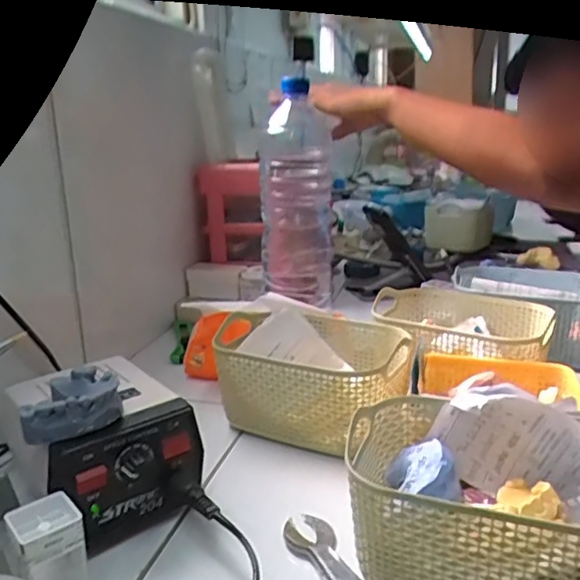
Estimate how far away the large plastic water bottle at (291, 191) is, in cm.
71.7
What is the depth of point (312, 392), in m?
0.51
